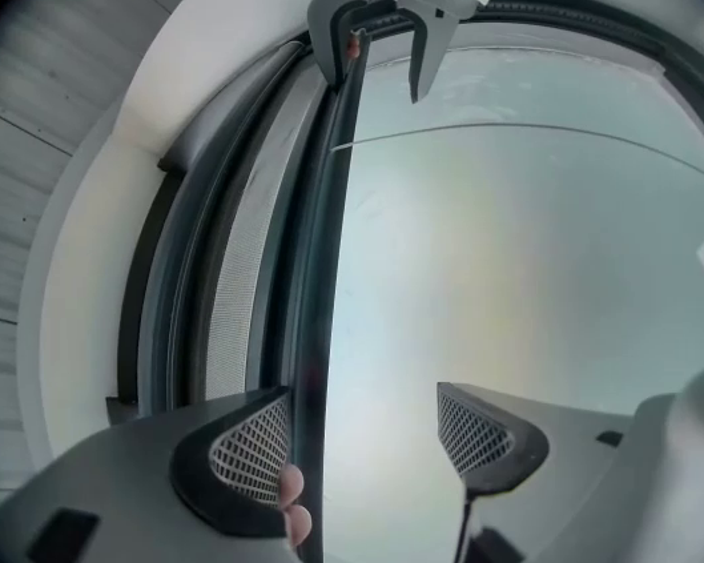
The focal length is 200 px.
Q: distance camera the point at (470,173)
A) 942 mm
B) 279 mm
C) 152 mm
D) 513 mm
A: C
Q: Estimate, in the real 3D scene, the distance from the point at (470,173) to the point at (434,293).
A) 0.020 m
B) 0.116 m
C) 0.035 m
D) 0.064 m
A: B
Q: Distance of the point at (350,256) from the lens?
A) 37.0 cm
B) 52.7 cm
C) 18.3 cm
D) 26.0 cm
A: C
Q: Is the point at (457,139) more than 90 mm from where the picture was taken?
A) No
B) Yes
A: B
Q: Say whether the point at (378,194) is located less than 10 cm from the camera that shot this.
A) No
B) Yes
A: A
